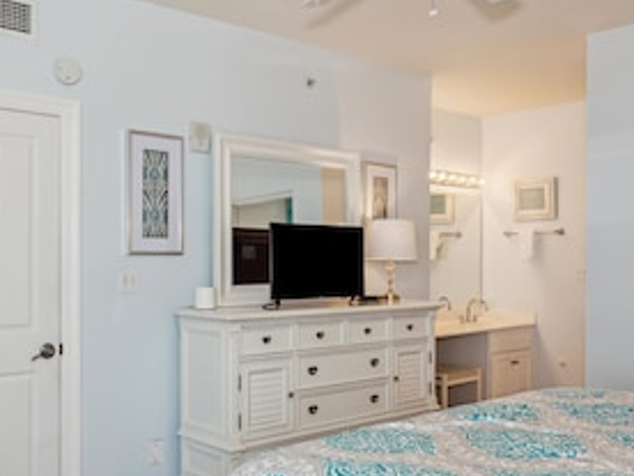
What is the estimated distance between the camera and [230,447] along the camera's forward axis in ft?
10.9

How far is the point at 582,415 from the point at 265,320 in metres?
1.56

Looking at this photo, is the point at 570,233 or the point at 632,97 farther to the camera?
the point at 570,233

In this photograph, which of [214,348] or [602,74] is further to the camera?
[602,74]

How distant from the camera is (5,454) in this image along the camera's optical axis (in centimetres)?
306

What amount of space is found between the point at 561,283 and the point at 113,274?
13.0 ft

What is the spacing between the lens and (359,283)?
4.26 m

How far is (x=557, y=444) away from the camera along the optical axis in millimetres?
2063

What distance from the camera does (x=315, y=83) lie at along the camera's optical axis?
4.40 metres

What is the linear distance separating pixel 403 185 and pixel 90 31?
2.36 meters

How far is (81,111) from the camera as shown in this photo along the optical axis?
3.34 m

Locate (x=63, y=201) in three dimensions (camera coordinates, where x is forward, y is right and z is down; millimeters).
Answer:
(3264, -1216, -172)

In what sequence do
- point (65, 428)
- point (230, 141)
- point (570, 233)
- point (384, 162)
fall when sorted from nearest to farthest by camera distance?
point (65, 428) < point (230, 141) < point (384, 162) < point (570, 233)

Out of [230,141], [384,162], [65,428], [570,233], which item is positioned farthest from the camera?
[570,233]

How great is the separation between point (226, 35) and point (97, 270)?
1526 mm

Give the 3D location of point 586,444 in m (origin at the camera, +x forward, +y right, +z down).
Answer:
(2.07, 0.79, 0.61)

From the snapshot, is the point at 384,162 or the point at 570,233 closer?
the point at 384,162

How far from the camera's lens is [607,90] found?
4.20 metres

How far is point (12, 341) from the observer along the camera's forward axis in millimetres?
3103

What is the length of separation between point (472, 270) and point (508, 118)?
1.40 m

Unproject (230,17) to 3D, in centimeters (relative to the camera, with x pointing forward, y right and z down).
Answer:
(384, -48, -120)

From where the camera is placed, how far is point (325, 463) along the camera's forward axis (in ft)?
5.93

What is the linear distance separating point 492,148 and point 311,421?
146 inches
